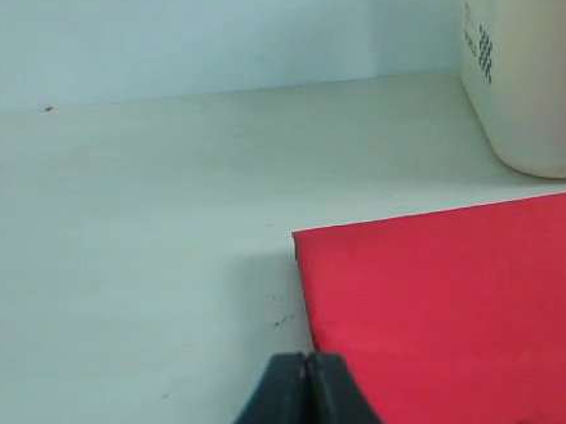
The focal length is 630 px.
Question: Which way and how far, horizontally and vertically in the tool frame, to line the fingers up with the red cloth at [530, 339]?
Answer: 120 mm right; 102 mm down.

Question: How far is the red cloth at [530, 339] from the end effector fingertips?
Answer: 252 mm.

